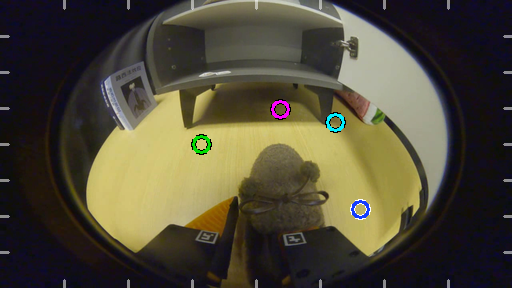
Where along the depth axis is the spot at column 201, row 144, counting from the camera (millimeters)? roughly 226 mm
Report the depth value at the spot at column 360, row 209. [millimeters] roughly 138 mm
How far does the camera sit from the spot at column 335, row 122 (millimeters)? roughly 283 mm
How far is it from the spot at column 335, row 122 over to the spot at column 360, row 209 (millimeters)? roughly 242 mm
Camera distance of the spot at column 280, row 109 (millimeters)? roughly 310 mm
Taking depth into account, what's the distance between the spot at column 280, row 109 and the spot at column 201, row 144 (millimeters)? roughly 207 mm
